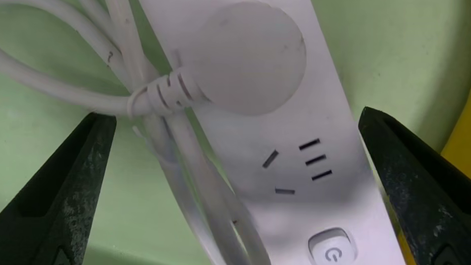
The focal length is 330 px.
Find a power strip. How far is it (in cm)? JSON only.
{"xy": [290, 154], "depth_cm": 11.3}
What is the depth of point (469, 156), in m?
0.12
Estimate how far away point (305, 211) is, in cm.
11.9
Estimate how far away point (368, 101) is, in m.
0.14
